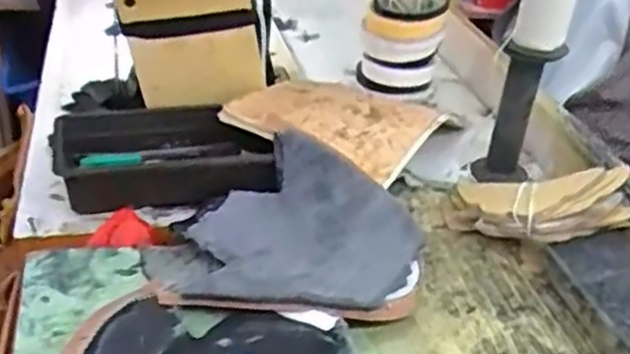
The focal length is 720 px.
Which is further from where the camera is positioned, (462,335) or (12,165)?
(12,165)

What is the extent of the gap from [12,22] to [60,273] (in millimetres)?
1543

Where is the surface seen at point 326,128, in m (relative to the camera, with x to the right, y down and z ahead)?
(0.012, -0.048, 0.739)

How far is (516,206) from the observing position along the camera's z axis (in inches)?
25.95

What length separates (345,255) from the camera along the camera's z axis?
2.063 ft

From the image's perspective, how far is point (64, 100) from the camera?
37.22 inches

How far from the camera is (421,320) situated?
1.929ft

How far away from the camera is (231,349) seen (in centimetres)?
52.1

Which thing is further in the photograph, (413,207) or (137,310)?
(413,207)

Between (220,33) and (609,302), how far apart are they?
18.01 inches

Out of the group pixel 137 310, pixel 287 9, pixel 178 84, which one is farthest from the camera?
pixel 287 9

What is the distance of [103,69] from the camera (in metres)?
1.17

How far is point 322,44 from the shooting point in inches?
43.01

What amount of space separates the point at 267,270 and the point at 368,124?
22.3cm

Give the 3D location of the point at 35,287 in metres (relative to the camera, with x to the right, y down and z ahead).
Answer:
(-0.229, 0.091, 0.578)

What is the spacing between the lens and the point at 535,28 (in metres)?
0.69

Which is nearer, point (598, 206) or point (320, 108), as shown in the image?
point (598, 206)

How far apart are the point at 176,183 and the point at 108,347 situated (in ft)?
0.80

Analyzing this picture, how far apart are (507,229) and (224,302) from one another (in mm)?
272

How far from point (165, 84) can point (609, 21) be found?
746 millimetres

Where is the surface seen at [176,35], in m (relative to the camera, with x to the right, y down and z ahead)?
(-0.146, -0.148, 0.770)

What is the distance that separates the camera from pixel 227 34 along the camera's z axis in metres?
0.77

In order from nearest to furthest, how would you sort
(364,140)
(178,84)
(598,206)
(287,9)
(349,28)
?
(598,206) < (364,140) < (178,84) < (349,28) < (287,9)
